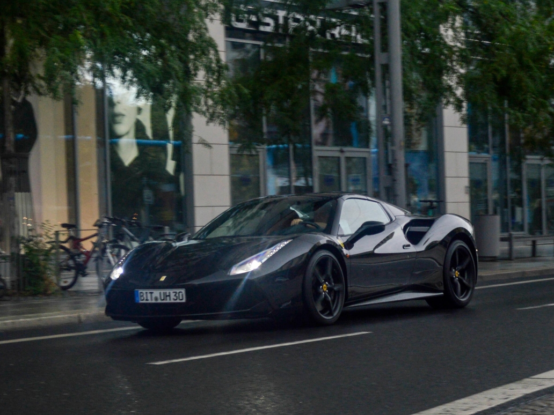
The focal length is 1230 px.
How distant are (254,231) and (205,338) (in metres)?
1.43

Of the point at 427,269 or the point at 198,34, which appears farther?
the point at 198,34

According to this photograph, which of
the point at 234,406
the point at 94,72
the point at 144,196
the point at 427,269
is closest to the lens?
the point at 234,406

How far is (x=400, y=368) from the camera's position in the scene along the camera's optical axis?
9.22 meters

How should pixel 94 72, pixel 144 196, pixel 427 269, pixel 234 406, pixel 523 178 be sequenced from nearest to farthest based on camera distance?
1. pixel 234 406
2. pixel 427 269
3. pixel 94 72
4. pixel 144 196
5. pixel 523 178

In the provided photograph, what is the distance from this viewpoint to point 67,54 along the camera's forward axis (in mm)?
15311

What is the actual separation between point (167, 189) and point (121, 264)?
13800 millimetres

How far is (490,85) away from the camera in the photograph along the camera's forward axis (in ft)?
83.1

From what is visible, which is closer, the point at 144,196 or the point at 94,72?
the point at 94,72

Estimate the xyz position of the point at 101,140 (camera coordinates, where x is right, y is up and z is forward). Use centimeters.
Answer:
(-354, 135, 2477)

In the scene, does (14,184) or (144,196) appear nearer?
(14,184)

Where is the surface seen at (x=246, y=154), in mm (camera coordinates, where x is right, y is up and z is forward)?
(-688, 1198, 27758)

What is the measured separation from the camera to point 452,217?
1477 cm

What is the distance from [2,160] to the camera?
17168 mm

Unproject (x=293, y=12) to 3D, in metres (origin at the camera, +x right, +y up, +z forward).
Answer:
(0.31, 3.78, 24.06)

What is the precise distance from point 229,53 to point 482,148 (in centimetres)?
1195

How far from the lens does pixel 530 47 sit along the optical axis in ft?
84.3

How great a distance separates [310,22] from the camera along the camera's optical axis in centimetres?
2410

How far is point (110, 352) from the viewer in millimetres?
10579

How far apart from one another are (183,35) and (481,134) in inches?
811

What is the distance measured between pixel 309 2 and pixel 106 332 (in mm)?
12234

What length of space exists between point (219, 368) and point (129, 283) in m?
2.89

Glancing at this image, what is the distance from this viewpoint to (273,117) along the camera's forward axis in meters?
24.4
